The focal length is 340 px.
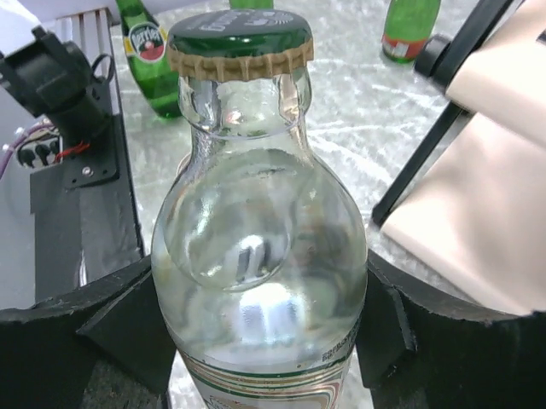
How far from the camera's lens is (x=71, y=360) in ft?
0.203

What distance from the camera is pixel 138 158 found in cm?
45.7

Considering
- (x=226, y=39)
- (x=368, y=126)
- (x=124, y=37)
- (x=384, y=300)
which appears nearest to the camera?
(x=226, y=39)

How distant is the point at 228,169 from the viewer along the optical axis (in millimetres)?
80

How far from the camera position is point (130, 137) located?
0.476 meters

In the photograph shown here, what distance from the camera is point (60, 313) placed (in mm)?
64

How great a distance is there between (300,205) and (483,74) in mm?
167

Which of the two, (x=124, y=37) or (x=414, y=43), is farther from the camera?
(x=414, y=43)

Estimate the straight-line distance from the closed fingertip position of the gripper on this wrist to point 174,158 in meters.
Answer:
0.343

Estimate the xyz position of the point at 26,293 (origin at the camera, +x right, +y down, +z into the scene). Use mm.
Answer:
(-283, 102, 371)

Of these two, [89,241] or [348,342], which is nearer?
[348,342]

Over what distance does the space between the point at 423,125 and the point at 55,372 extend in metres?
0.484

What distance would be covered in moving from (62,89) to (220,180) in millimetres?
392

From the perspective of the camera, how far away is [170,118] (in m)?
0.485

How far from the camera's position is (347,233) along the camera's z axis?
3.63 inches

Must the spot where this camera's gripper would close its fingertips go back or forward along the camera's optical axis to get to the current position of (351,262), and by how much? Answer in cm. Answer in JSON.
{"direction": "back", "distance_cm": 5.7}

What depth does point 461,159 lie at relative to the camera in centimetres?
40.0

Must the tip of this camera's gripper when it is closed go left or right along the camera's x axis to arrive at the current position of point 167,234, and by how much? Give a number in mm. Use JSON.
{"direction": "left", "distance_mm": 24}

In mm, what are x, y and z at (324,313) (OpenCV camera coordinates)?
(11, 28, 85)

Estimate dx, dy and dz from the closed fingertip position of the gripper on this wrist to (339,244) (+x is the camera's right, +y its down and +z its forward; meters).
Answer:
(0.021, -0.007, -0.060)

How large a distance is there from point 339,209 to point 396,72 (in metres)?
0.491

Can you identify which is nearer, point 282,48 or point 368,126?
point 282,48

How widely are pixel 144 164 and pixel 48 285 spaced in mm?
182

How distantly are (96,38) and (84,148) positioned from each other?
10.16 inches

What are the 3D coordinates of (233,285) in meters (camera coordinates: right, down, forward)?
(-0.011, 0.019, 0.079)

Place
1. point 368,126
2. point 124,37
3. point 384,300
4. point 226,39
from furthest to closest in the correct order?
point 368,126
point 124,37
point 384,300
point 226,39

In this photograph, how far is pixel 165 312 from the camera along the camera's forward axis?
0.316ft
